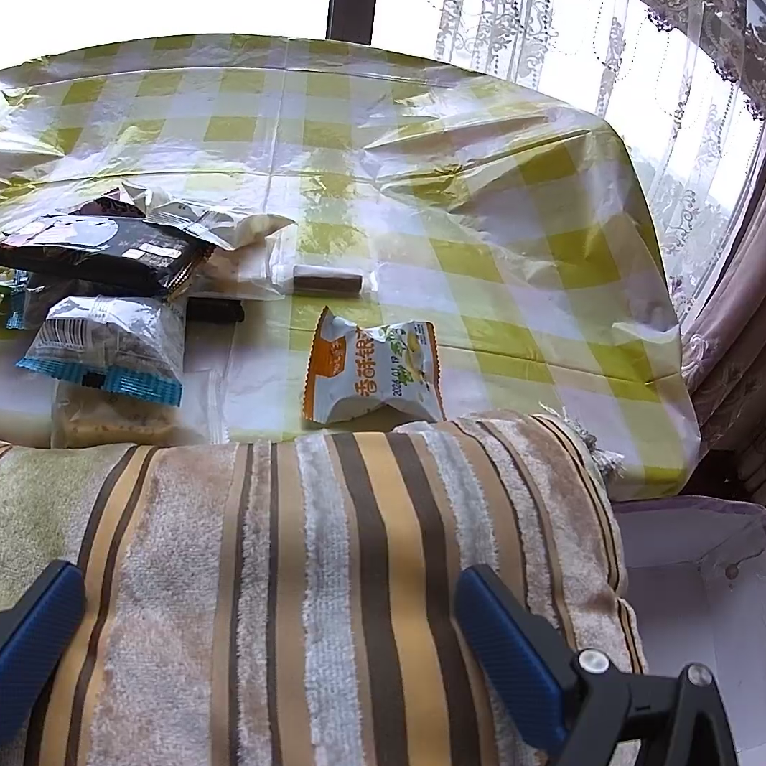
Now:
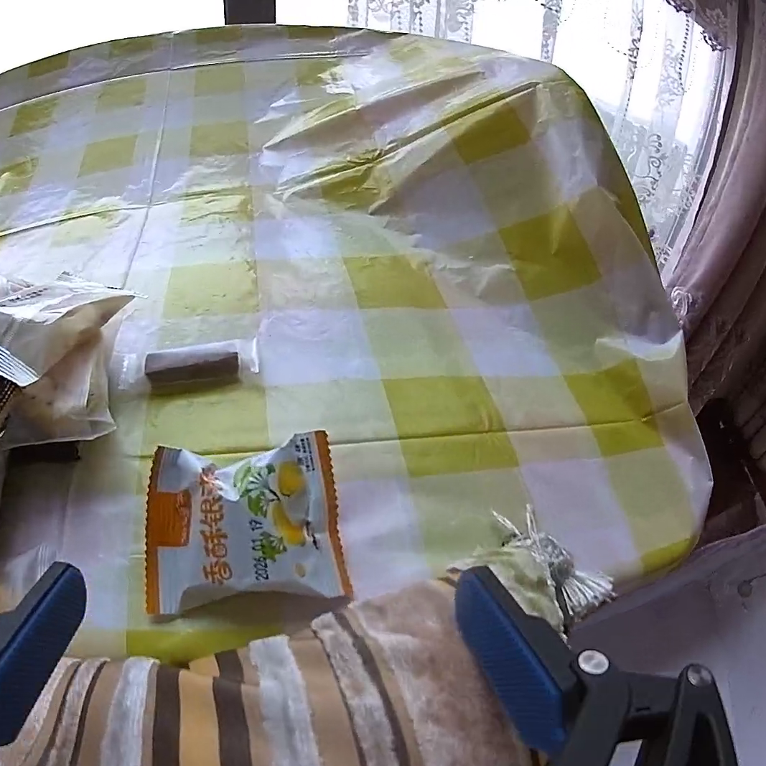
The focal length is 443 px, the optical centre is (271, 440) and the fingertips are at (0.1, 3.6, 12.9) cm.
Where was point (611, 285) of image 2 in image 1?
[627, 284]
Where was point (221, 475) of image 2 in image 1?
[368, 330]
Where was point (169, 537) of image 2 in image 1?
[324, 369]
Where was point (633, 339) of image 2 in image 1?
[641, 326]
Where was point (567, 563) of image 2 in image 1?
[592, 439]
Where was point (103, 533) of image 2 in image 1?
[264, 367]
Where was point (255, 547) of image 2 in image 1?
[393, 373]
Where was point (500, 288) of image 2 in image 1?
[544, 278]
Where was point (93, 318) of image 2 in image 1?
[266, 226]
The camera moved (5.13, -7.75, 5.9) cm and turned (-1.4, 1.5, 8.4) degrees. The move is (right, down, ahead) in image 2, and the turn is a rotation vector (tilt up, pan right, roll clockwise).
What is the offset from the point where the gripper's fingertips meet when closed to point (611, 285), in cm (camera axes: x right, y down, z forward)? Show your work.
In image 1: (627, 284)
Lens distortion: too large to triangulate
Estimated depth ≈ 20.2 cm
Right of the camera ≈ 21.1 cm
Down from the camera ≈ -9.6 cm
Offset = (right, down, depth) − fingertips = (21.1, -9.6, 20.2) − (0.1, 3.6, 12.9) = (21.0, -13.2, 7.3) cm
If I closed now, would that point be between the fingertips? no
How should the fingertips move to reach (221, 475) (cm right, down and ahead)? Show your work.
In image 1: (368, 330)
Lens distortion: small
With the camera's turn undone = (368, 330) rotated by (1.4, -1.5, -8.4) degrees = (339, 307)
Parallax in y = 307 − 475 = -168 px
Pixels from centre = 307 − 440 = -133 px
Depth = (focal length × move down − pixels from centre × move ahead) ÷ parallax = (443 × (-7.75) − (-133) × 5.9) ÷ (-168) = (-3433.25 − (-784.7)) ÷ (-168) = -2648.55 ÷ (-168) = 15.8 cm
Right of the camera = (x − centre x) × depth ÷ focal length = (221 − 271) × 15.8 ÷ 443 = -1.8 cm
Down from the camera = (y − centre y) × depth ÷ focal length = (475 − 440) × 15.8 ÷ 443 = 1.2 cm
Offset = (right, down, depth) − fingertips = (-1.8, 1.2, 15.8) − (0.1, 3.6, 12.9) = (-1.9, -2.4, 2.9) cm
If I closed now, would that point be between the fingertips? no
